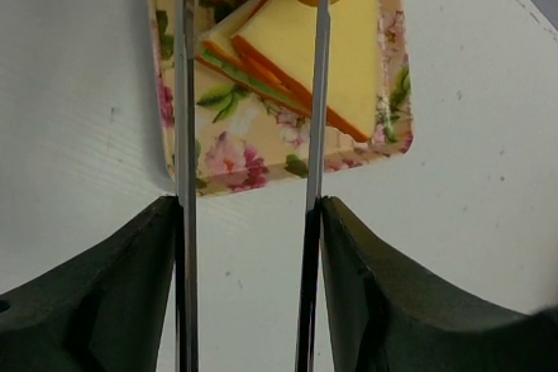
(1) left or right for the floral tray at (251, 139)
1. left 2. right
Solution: 1.
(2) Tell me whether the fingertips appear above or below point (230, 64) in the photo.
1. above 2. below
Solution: 2.
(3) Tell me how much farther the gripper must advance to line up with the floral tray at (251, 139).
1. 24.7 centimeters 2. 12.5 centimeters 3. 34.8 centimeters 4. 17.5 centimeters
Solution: 2.
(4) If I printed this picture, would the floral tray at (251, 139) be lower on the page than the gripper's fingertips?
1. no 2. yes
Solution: 1.
